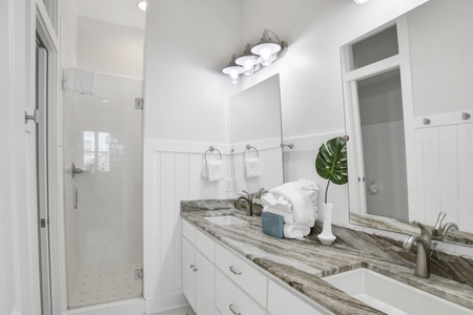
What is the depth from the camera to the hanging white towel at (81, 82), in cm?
204.5
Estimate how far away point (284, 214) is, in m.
1.52
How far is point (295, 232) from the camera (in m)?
1.53
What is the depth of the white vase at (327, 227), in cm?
142.7
